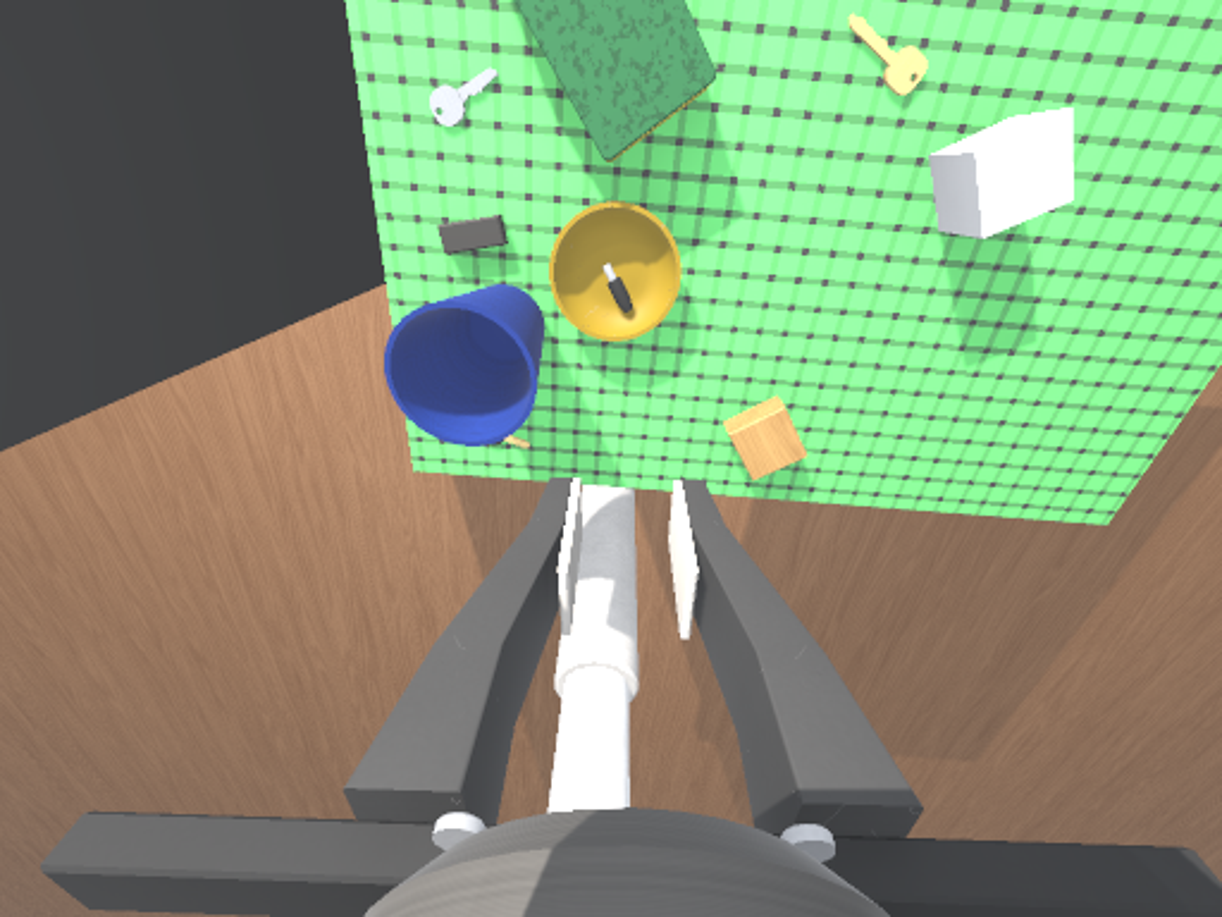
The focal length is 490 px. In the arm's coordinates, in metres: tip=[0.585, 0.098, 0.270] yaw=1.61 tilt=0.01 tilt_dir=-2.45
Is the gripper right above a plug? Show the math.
Plug: at (619, 290)
Where the gripper would land: (626, 300)
Error right in the picture: about -0.006 m
Error up in the picture: about 0.006 m
Picture right, in the arm's axes = (cos(yaw), sin(yaw)) = (cos(1.61), sin(1.61)) = (-0.039, 0.999)
Picture up, in the arm's axes = (-sin(yaw), cos(yaw)) = (-0.999, -0.039)
Move = error right * picture right + error up * picture up = -0.006 * (-0.039, 0.999) + 0.006 * (-0.999, -0.039) = (-0.006, -0.006) m
Target = tip + move = (0.585, 0.098) + (-0.006, -0.006) = (0.579, 0.092) m
Distance to move = sqrt((-0.006)^2 + (-0.006)^2) = 0.008 m
Lined up (within 0.02 m)? 0.008 < 0.02, so yes
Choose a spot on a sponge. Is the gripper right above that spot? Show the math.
Sponge: at (621, 63)
Where the gripper would land: (626, 300)
Error right in the picture: about -0.006 m
Error up in the picture: about 0.122 m
Picture right, in the arm's axes = (cos(yaw), sin(yaw)) = (cos(1.61), sin(1.61)) = (-0.039, 0.999)
Picture up, in the arm's axes = (-sin(yaw), cos(yaw)) = (-0.999, -0.039)
Move = error right * picture right + error up * picture up = -0.006 * (-0.039, 0.999) + 0.122 * (-0.999, -0.039) = (-0.122, -0.011) m
Target = tip + move = (0.585, 0.098) + (-0.122, -0.011) = (0.463, 0.087) m
Distance to move = sqrt((-0.122)^2 + (-0.011)^2) = 0.122 m
Lined up (within 0.02 m)? 0.122 >= 0.02, so no
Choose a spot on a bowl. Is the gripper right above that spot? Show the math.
Bowl: at (631, 261)
Where the gripper would land: (626, 300)
Error right in the picture: about 0.002 m
Error up in the picture: about 0.023 m
Picture right, in the arm's axes = (cos(yaw), sin(yaw)) = (cos(1.61), sin(1.61)) = (-0.039, 0.999)
Picture up, in the arm's axes = (-sin(yaw), cos(yaw)) = (-0.999, -0.039)
Move = error right * picture right + error up * picture up = 0.002 * (-0.039, 0.999) + 0.023 * (-0.999, -0.039) = (-0.023, 0.001) m
Target = tip + move = (0.585, 0.098) + (-0.023, 0.001) = (0.562, 0.099) m
Distance to move = sqrt((-0.023)^2 + 0.001^2) = 0.023 m
Lined up (within 0.02 m)? 0.023 >= 0.02, so no
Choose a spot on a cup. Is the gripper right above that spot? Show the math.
Cup: at (468, 364)
Where the gripper would land: (626, 300)
Error right in the picture: about -0.108 m
Error up in the picture: about -0.042 m
Picture right, in the arm's axes = (cos(yaw), sin(yaw)) = (cos(1.61), sin(1.61)) = (-0.039, 0.999)
Picture up, in the arm's axes = (-sin(yaw), cos(yaw)) = (-0.999, -0.039)
Move = error right * picture right + error up * picture up = -0.108 * (-0.039, 0.999) + (-0.042) * (-0.999, -0.039) = (0.046, -0.106) m
Target = tip + move = (0.585, 0.098) + (0.046, -0.106) = (0.631, -0.008) m
Distance to move = sqrt(0.046^2 + (-0.106)^2) = 0.116 m
Lined up (within 0.02 m)? 0.116 >= 0.02, so no
